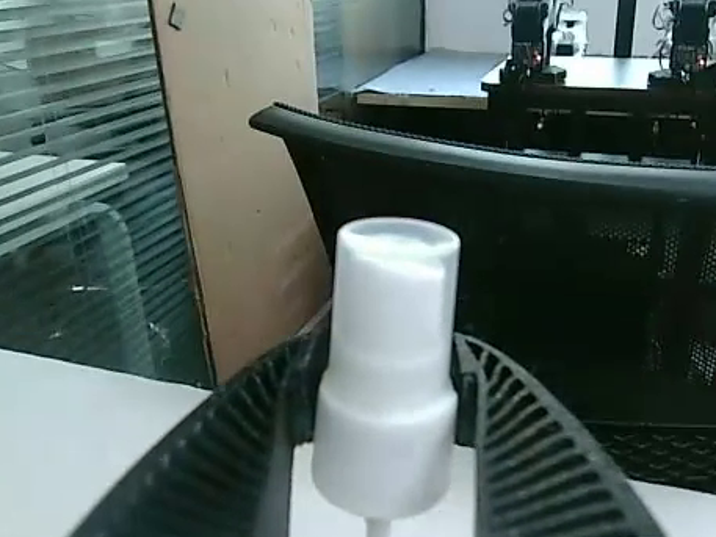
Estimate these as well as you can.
Prompt: From the camera, how far is the spot at pixel x=71, y=307?
Response: Its depth is about 1021 mm.

Prompt: Judge whether the spot at pixel x=586, y=515 lies more than 60 mm away from the camera. (yes/no)
Response: Yes

Prompt: Depth reading at the spot at pixel x=57, y=176?
Response: The camera is 956 mm from the spot at pixel x=57, y=176.

